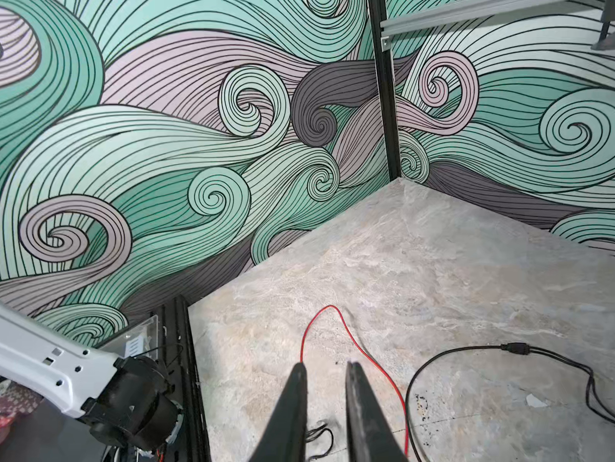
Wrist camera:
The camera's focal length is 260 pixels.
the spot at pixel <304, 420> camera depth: 3 inches
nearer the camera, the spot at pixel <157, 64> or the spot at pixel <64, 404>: The spot at pixel <64, 404>
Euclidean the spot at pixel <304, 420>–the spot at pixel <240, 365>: 19 inches
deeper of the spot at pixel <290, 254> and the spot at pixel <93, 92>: The spot at pixel <290, 254>
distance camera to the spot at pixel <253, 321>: 22 inches
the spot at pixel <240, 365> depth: 20 inches
